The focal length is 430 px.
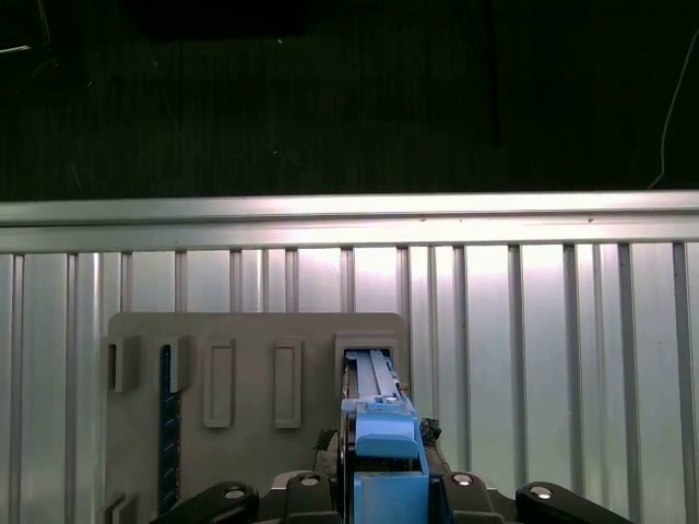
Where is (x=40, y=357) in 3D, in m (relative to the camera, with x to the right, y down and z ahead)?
(-0.219, 0.064, 0.303)

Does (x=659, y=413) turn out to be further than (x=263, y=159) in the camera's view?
No

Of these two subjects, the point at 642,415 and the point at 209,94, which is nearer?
the point at 642,415

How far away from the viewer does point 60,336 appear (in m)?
0.30

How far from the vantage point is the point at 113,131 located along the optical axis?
44.89 inches

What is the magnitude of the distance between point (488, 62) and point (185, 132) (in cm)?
82.1

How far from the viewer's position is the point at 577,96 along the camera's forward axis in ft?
3.68

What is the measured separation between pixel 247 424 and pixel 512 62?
116.5 centimetres

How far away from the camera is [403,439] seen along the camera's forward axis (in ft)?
0.39

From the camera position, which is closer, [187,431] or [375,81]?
[187,431]

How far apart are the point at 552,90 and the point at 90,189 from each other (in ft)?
4.09

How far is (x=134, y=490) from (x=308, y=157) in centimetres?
94.3

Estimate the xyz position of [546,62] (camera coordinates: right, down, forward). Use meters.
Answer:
(0.518, -0.537, 1.125)

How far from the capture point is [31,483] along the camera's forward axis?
0.984 ft

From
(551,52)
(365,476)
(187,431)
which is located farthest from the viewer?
(551,52)

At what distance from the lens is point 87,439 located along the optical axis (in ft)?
0.99

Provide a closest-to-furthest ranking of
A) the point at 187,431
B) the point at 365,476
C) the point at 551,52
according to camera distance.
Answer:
the point at 365,476
the point at 187,431
the point at 551,52

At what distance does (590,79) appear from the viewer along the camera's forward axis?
1.12 meters

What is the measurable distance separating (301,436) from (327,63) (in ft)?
3.50

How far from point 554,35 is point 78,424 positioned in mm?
1320

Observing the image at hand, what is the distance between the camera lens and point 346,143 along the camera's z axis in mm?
1125

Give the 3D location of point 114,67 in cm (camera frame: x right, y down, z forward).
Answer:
(-63.3, -53.7, 114.7)

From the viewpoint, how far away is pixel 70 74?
3.766 feet
